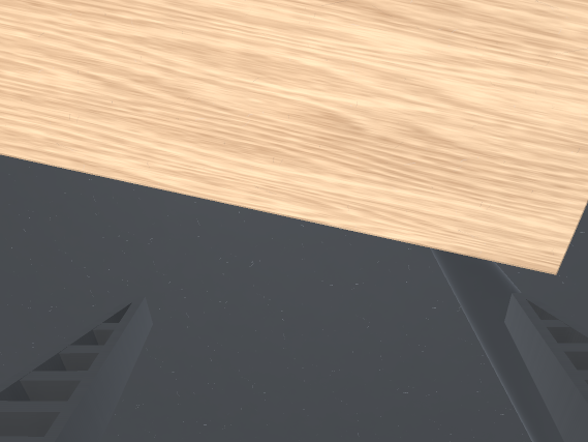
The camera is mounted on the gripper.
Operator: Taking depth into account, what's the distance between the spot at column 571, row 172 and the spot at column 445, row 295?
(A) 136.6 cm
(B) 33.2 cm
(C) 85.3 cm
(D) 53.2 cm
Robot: C
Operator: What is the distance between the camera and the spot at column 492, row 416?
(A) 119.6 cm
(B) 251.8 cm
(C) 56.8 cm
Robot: A
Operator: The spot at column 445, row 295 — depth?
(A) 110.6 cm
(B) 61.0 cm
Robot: A
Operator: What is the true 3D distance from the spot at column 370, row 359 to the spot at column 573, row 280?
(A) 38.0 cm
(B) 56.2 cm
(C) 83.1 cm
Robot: B
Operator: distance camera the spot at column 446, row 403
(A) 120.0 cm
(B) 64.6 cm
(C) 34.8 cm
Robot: A
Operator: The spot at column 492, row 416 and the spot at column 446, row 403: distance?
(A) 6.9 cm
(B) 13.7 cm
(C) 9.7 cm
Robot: B
